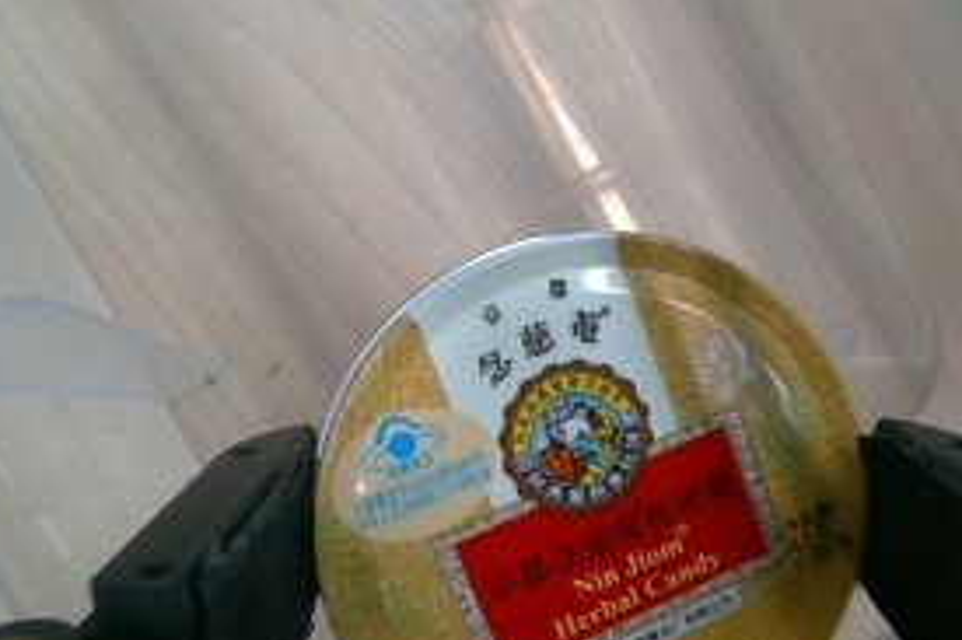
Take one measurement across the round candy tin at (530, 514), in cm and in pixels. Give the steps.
Physical size ~ 6.3 cm
Opposite edges: (316, 514), (862, 514)
Size in pixels = 862 - 316 = 546 px
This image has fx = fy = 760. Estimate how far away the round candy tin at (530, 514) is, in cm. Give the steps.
Depth = focal length * physical size / size in pixels = 760 * 6.3 / 546 = 8.8 cm
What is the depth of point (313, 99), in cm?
16.9
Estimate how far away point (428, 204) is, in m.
0.172
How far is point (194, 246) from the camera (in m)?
0.165
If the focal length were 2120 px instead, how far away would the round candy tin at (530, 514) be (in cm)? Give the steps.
Depth = focal length * physical size / size in pixels = 2120 * 6.3 / 546 = 24.5 cm
